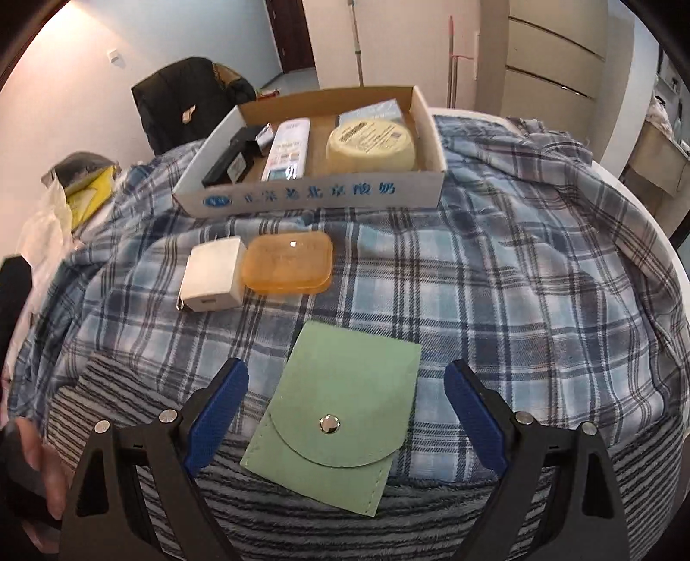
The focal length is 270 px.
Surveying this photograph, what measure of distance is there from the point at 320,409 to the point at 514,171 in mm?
281

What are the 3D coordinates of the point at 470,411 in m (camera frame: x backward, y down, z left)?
(-0.080, 0.044, -0.045)

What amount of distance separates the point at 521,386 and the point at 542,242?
11.2 centimetres

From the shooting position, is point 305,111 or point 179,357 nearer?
point 179,357

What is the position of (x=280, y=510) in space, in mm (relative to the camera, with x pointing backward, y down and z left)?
(-87, 102, 29)

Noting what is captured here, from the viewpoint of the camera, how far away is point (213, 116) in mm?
1013

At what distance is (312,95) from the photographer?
0.27m

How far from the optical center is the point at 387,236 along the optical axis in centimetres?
18.1

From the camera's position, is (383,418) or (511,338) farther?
(511,338)

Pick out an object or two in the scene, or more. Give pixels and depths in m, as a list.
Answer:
- plaid cloth [518, 281]: 0.153 m
- orange soap box [288, 262]: 0.169 m
- cardboard tray [311, 194]: 0.200 m
- white remote [287, 149]: 0.240 m
- green snap pouch [341, 414]: 0.119 m
- white charger [214, 274]: 0.166 m

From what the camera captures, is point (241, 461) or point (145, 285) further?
point (145, 285)

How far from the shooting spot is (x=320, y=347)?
0.14 m

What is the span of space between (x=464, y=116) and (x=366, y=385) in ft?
1.24

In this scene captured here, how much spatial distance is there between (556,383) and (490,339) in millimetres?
56

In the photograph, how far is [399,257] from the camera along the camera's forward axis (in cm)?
17.4

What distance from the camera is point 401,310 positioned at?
0.16 meters

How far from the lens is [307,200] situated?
20.6 centimetres

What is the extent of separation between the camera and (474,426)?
7.5 cm
